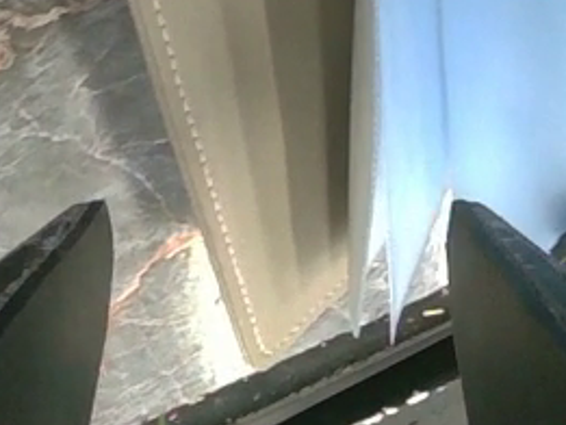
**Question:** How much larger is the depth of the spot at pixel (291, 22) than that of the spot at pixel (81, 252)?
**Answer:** 2.7 inches

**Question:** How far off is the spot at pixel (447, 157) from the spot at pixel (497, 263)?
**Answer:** 3.0 inches

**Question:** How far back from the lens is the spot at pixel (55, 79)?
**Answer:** 7.2 inches

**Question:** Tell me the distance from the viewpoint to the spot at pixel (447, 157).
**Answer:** 7.5 inches

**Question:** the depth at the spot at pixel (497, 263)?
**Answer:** 4.7 inches

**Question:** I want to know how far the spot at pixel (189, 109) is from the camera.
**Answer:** 7.8 inches

